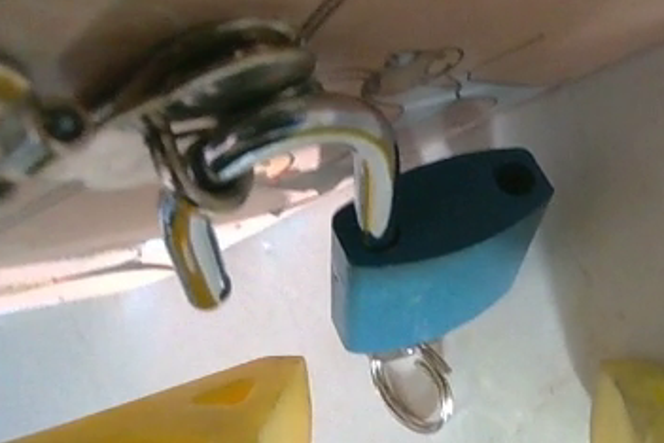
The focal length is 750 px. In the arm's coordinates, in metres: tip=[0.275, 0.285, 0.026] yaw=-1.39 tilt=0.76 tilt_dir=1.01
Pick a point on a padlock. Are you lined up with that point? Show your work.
Padlock: pixel (436, 245)
Where the gripper would land if it went straight down: (510, 366)
Error right in the picture ≈ 0.007 m, ignoring height (the point only appears left of the landing spot because of the viewpoint)
Error up in the picture ≈ 0.020 m
Picture right, in the arm's axes = (cos(yaw), sin(yaw)) = (cos(-1.39), sin(-1.39)) = (0.180, -0.984)
Picture up, in the arm's axes = (-sin(yaw), cos(yaw)) = (0.984, 0.180)
Move = error right × picture right + error up × picture up = 0.007 × (0.180, -0.984) + 0.020 × (0.984, 0.180) = (0.021, -0.003) m
Goal = tip + move = (0.275, 0.285) + (0.021, -0.003) = (0.296, 0.282) m
Length of the move = √(0.021² + (-0.003)²) = 0.021 m
Lined up (within 0.02 m)? 0.021 ≥ 0.02, so no
